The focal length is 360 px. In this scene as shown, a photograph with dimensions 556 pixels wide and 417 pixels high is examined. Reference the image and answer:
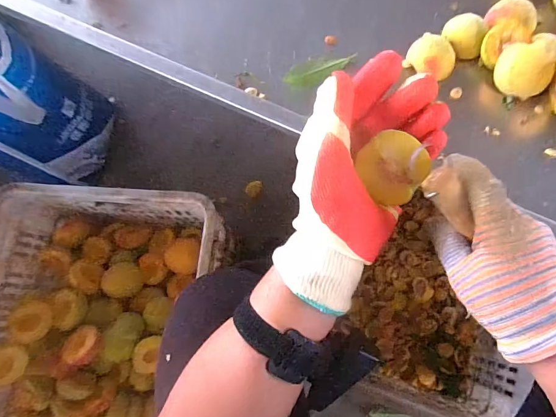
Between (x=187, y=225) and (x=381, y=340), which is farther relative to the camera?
(x=187, y=225)

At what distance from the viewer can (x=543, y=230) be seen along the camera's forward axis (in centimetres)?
23.9

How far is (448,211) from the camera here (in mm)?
250

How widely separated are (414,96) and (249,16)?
33.7 centimetres

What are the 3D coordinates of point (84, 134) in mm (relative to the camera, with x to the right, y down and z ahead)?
(-413, -159, 856)

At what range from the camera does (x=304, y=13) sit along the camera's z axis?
1.687 feet

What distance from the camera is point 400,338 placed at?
66.3 centimetres

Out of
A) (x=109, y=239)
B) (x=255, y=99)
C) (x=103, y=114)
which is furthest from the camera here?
(x=103, y=114)

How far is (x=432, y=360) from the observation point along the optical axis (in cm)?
64.1

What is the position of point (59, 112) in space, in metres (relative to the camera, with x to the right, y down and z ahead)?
(-0.422, -0.187, 0.784)

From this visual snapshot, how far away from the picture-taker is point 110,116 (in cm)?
90.0

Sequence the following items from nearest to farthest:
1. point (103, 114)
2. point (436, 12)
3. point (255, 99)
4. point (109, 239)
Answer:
point (255, 99)
point (436, 12)
point (109, 239)
point (103, 114)

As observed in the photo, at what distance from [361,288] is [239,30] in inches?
19.54

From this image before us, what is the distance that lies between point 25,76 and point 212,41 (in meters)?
0.399

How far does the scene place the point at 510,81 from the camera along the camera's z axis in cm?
41.2

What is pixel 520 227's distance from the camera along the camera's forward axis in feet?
0.790

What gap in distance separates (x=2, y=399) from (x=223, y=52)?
66.0 cm

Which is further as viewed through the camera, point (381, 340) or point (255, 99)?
point (381, 340)

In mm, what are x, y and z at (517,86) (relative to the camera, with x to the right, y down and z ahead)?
(299, -152, 413)

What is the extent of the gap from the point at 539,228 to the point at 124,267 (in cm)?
67.2

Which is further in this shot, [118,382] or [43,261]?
[43,261]

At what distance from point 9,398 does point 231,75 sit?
64.8cm

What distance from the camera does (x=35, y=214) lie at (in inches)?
27.79
